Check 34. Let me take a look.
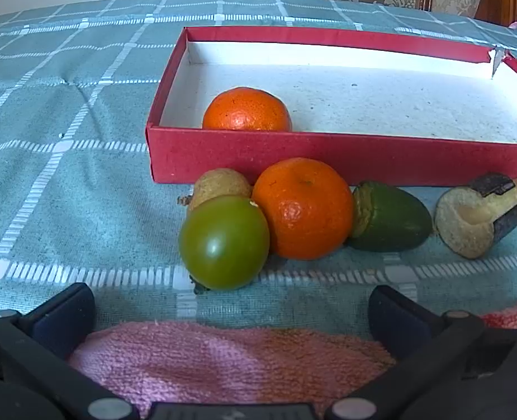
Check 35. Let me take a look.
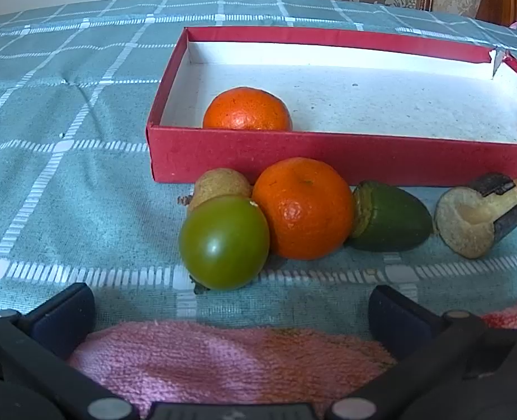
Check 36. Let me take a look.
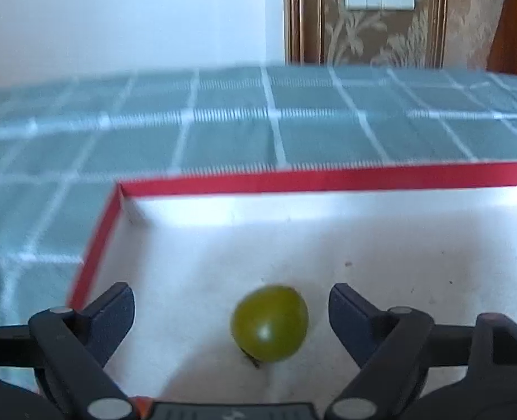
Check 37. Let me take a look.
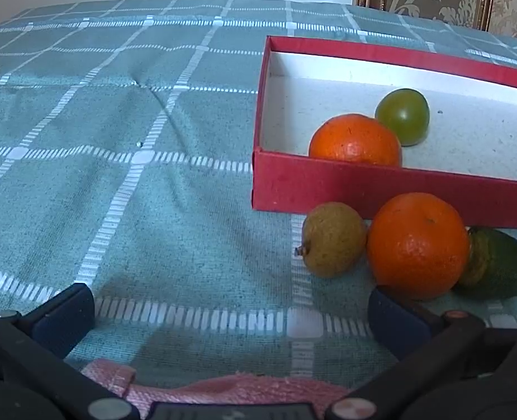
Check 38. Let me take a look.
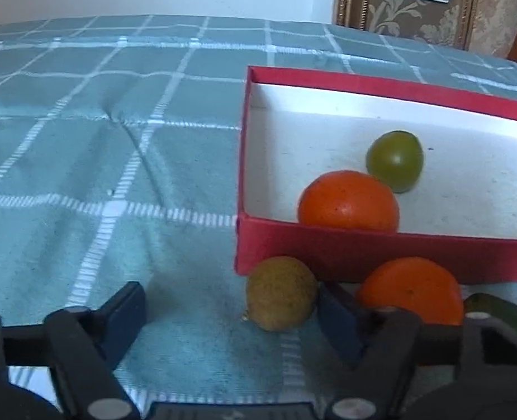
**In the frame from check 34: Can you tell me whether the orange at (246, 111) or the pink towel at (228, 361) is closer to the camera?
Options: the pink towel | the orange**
the pink towel

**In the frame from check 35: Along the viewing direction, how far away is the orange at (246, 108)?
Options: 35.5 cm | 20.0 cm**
20.0 cm

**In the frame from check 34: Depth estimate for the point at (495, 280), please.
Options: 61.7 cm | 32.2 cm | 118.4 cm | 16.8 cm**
16.8 cm

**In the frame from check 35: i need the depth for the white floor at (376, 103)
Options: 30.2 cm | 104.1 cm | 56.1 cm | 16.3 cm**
30.2 cm

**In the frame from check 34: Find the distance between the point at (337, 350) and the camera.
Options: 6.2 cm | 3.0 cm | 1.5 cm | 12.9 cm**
12.9 cm

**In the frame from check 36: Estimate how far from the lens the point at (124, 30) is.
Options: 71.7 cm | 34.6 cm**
71.7 cm

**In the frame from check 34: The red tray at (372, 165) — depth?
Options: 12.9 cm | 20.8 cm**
20.8 cm

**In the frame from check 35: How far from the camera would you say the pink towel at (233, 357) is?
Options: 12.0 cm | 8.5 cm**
12.0 cm

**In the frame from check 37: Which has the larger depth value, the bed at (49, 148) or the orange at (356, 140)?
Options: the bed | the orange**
the bed

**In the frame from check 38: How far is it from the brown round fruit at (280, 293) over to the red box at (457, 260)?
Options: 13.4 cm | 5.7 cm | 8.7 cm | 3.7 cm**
8.7 cm

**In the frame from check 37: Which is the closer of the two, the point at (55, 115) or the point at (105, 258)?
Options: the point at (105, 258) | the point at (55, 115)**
the point at (105, 258)

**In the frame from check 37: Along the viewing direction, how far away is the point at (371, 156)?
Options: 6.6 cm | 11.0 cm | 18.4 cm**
18.4 cm

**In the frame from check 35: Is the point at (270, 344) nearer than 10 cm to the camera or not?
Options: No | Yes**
No

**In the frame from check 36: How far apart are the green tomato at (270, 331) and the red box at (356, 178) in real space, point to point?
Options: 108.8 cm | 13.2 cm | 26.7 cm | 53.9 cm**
13.2 cm

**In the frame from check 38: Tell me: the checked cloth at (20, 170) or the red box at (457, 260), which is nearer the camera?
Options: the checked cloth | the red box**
the red box

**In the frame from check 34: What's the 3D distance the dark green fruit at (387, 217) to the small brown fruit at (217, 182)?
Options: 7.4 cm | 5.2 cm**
7.4 cm

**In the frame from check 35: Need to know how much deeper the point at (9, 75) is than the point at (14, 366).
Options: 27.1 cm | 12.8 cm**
27.1 cm

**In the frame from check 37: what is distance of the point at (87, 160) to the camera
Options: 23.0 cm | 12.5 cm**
23.0 cm

